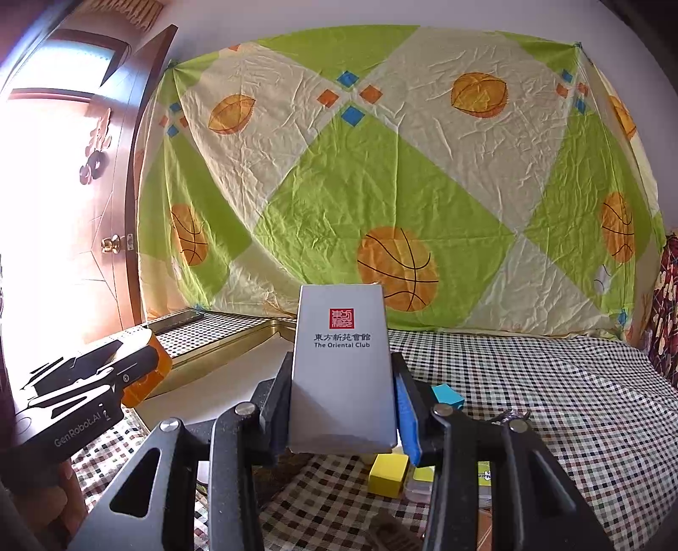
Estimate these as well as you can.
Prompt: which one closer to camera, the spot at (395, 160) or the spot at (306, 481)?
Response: That would be the spot at (306, 481).

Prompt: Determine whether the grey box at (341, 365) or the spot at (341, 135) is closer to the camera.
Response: The grey box at (341, 365) is closer.

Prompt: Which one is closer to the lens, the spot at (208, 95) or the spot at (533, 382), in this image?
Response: the spot at (533, 382)

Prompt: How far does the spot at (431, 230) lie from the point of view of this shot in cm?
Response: I'd estimate 44.3cm.

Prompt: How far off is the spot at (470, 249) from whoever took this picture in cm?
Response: 43.1cm from the camera.

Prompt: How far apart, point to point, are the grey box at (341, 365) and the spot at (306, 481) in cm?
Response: Looks like 14.6cm.

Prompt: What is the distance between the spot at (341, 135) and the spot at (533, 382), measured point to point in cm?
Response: Estimated: 54.3cm.

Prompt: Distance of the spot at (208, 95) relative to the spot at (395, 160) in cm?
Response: 53.8cm or so.

